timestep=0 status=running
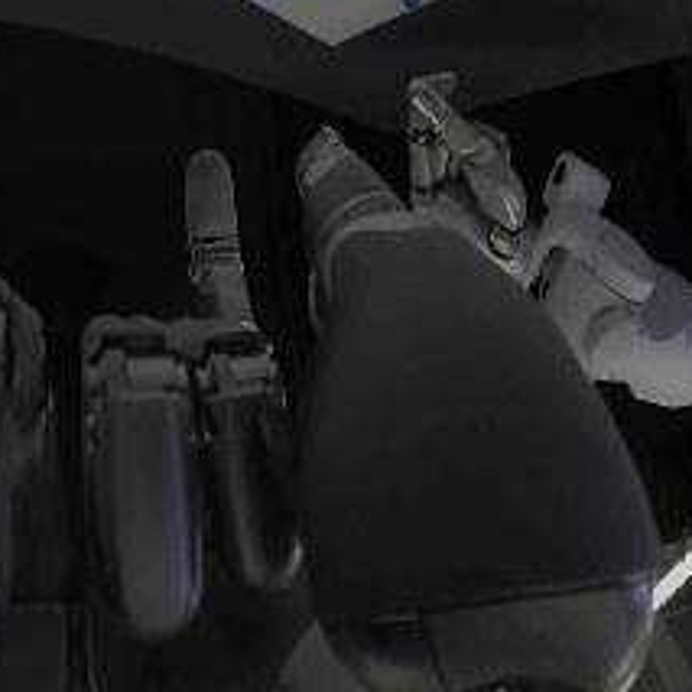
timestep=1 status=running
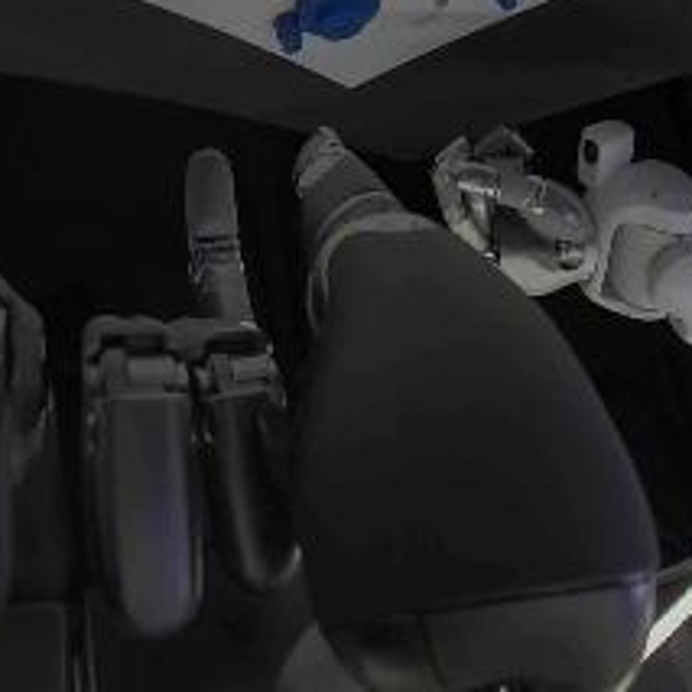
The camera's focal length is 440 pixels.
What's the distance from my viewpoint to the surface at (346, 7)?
About 25.8 centimetres.
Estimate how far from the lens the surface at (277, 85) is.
About 39.7 centimetres.
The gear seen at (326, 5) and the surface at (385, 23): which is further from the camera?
The surface at (385, 23).
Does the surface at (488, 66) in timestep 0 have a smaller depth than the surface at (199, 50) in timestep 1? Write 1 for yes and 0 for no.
0
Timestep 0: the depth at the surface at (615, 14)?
About 39.9 centimetres.
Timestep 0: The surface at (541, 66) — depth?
About 55.8 centimetres.
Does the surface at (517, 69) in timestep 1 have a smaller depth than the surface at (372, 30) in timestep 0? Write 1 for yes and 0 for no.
0
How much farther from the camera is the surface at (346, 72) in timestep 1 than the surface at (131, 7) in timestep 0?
13.1 centimetres.
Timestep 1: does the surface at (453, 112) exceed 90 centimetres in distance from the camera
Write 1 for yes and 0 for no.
0
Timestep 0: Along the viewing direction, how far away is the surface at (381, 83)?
About 55.3 centimetres.
